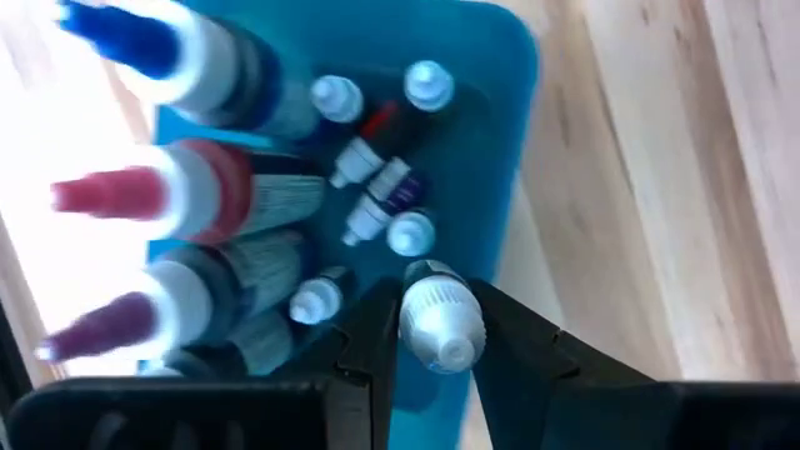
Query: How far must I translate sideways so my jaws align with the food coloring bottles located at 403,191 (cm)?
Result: 1 left
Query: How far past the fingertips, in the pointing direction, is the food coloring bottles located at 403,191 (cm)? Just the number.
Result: 7
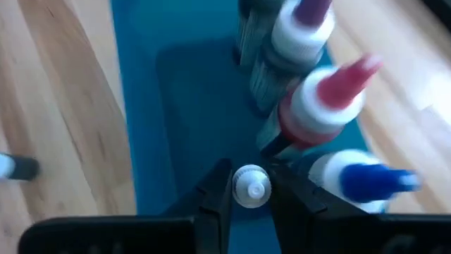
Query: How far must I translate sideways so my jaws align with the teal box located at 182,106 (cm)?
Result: 5 left
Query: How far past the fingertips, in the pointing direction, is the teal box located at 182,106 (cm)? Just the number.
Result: 9
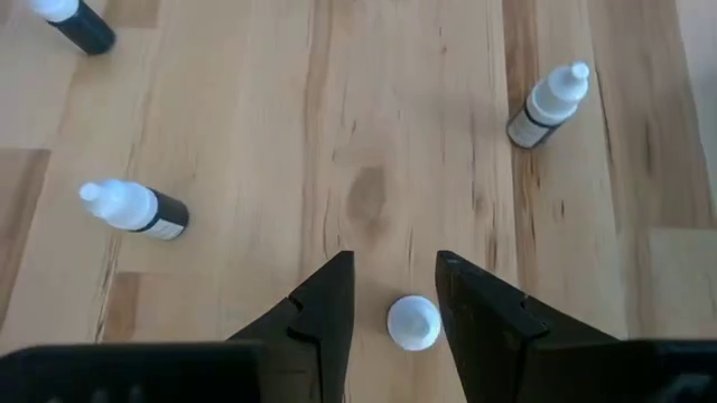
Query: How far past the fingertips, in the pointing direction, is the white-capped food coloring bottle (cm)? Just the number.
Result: 1
